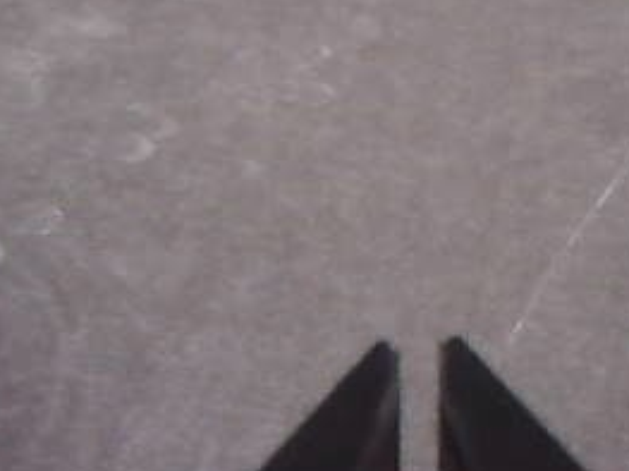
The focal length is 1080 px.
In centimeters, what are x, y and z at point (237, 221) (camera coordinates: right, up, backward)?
(-2.3, 0.4, -32.6)

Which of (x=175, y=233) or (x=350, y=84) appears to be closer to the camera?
(x=175, y=233)

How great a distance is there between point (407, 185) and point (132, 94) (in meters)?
0.10

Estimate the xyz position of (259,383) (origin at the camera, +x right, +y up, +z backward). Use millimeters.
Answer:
(-13, -37, -278)

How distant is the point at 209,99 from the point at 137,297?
0.10 m

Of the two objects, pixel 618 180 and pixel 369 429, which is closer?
pixel 369 429

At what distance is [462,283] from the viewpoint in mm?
312

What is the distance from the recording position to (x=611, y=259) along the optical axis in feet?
1.07

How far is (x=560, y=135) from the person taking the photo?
37.8 centimetres

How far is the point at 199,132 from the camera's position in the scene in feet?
1.18

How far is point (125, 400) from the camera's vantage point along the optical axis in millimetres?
271

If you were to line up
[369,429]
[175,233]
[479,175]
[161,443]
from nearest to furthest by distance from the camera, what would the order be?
[369,429] < [161,443] < [175,233] < [479,175]

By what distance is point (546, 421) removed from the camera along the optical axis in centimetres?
27.5

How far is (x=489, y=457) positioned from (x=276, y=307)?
20.6 cm

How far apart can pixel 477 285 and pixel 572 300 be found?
2.8cm

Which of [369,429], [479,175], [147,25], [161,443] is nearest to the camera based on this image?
[369,429]

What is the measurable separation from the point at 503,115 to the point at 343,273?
0.11 metres

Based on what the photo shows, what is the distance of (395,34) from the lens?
16.65 inches

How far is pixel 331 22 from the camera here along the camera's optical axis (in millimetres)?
425

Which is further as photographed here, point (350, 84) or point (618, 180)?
point (350, 84)

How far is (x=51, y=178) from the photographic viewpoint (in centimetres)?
33.4

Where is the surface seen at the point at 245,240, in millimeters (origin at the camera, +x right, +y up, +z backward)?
(-20, -1, -320)
